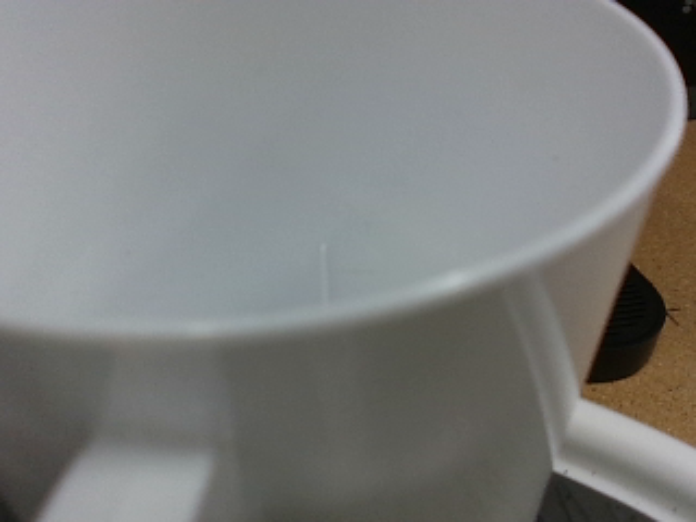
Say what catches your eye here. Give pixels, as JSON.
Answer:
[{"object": "cup", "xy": [327, 196]}]

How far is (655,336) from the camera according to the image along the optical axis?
440mm

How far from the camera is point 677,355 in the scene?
1.520 ft

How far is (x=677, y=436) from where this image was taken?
0.405 meters

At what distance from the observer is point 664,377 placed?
1.460ft

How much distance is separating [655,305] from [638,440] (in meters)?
0.341

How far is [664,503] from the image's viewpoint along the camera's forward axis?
14.5cm

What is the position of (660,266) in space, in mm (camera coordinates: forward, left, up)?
(554, -249, -5)

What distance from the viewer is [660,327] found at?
17.45 inches

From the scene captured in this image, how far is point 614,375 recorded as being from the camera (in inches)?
17.15

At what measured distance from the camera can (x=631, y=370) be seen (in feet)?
1.442

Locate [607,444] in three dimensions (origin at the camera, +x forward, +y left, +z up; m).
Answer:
(0.151, -0.056, -0.041)
